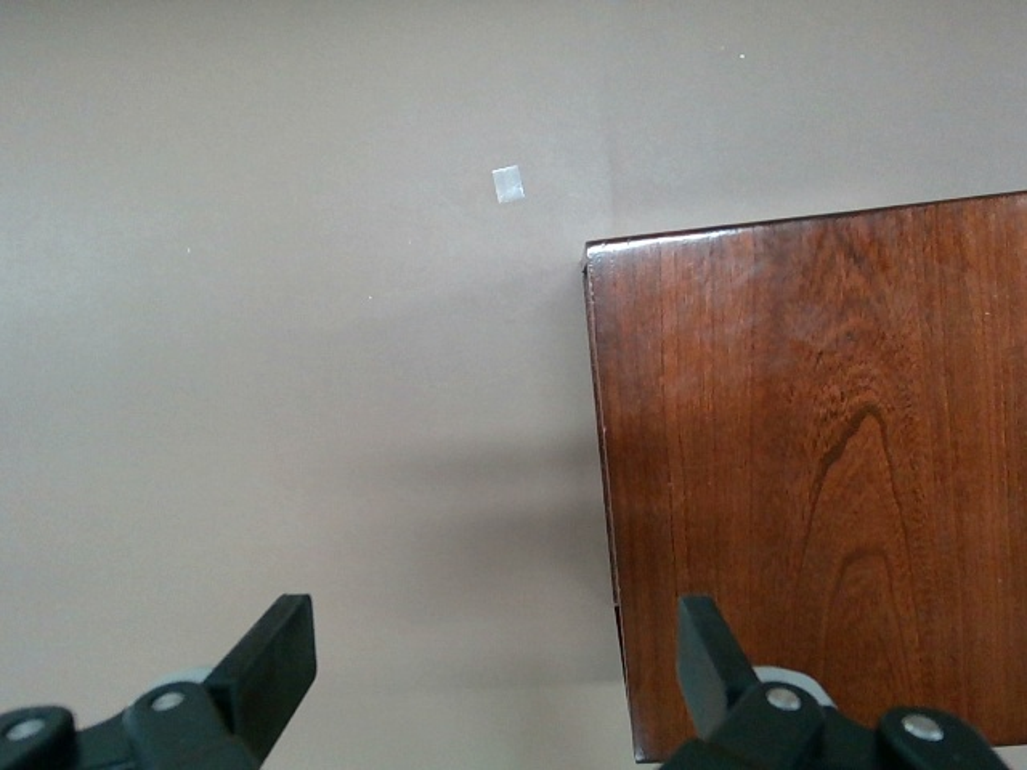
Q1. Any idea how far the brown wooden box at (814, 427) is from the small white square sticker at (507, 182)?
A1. 0.343 m

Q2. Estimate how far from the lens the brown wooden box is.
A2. 0.371 m

